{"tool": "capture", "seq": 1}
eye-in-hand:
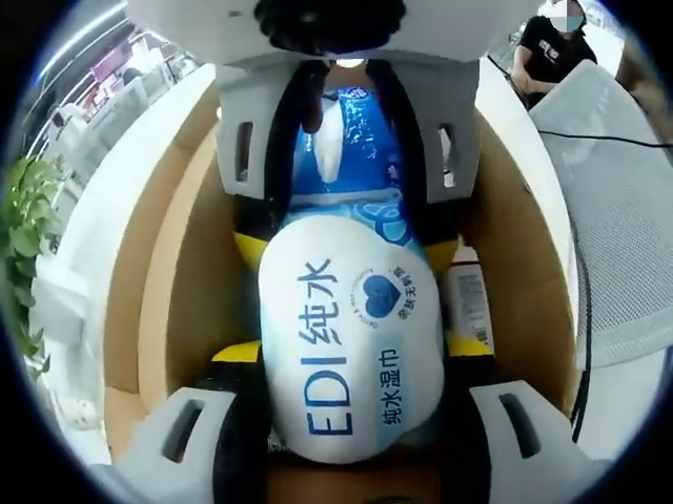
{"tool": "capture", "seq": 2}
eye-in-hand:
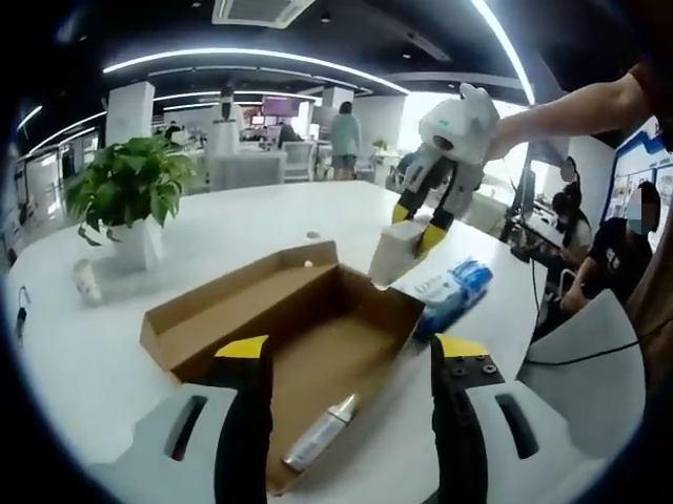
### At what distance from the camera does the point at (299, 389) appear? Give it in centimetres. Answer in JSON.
{"answer_cm": 23.4}

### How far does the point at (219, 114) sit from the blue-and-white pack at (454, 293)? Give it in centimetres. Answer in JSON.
{"answer_cm": 271.5}

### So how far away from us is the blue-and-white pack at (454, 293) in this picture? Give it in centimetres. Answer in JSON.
{"answer_cm": 35.2}

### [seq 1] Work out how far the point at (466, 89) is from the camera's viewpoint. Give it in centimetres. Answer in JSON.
{"answer_cm": 5.5}

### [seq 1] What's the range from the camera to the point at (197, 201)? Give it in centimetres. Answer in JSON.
{"answer_cm": 8.4}

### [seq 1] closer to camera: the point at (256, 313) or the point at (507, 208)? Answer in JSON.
{"answer": "point at (507, 208)"}

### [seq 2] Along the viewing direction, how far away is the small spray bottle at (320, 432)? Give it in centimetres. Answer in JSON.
{"answer_cm": 16.8}

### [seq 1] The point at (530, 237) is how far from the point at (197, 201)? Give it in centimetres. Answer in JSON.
{"answer_cm": 15.6}

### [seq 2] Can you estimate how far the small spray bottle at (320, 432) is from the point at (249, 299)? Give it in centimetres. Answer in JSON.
{"answer_cm": 21.7}

